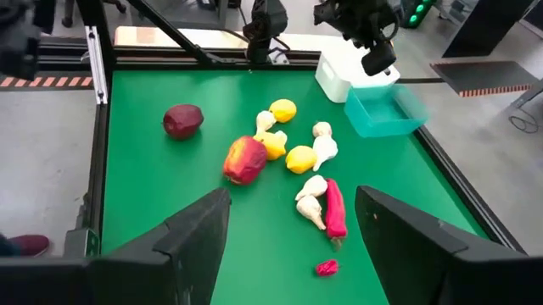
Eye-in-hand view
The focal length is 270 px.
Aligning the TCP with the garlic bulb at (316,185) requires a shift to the right.
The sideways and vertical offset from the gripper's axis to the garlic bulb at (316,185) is 0.078 metres right and 0.189 metres down.
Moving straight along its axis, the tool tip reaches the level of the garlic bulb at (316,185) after 0.369 metres.
